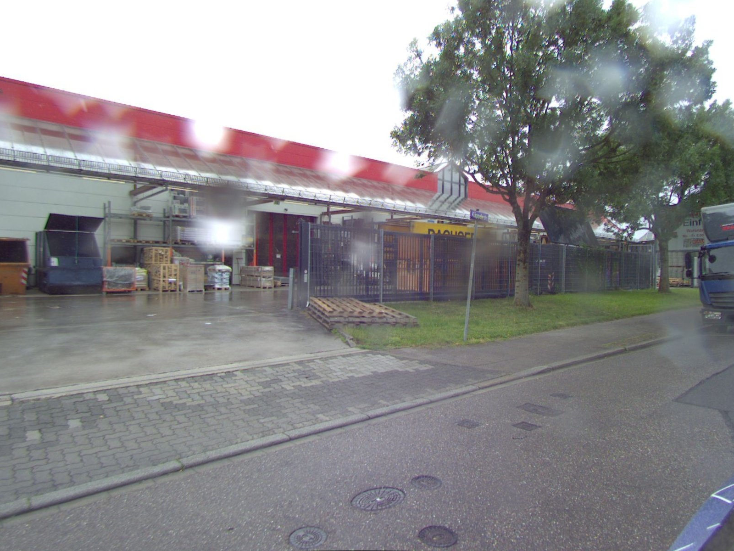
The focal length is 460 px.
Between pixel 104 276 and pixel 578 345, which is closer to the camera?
pixel 578 345

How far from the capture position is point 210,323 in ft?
33.6

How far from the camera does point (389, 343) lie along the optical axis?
28.3ft

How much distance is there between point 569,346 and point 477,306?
6202 millimetres

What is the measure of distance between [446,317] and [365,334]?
13.0 feet

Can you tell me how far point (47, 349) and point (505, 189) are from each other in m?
13.4

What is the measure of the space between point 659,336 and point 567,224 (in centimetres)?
1587

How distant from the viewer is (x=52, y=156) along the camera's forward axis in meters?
16.8

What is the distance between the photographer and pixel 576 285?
24.0 m

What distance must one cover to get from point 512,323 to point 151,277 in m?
16.5

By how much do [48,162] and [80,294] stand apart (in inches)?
201

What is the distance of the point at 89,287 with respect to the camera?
58.5ft

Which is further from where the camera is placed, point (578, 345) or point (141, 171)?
point (141, 171)

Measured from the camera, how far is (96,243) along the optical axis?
2201 centimetres

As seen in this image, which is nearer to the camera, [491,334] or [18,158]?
[491,334]

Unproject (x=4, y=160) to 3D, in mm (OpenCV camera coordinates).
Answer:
(-12989, -3972, 16081)

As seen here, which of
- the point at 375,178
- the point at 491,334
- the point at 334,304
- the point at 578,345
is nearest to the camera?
the point at 578,345

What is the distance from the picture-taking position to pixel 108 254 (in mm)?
21048

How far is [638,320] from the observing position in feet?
47.8

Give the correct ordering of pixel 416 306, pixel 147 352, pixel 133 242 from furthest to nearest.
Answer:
pixel 133 242 > pixel 416 306 > pixel 147 352

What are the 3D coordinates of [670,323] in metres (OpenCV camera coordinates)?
(9.06, 1.37, 13.76)

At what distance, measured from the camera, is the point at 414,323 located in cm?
1031

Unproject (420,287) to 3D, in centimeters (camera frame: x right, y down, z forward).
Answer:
(196, 41, 1657)
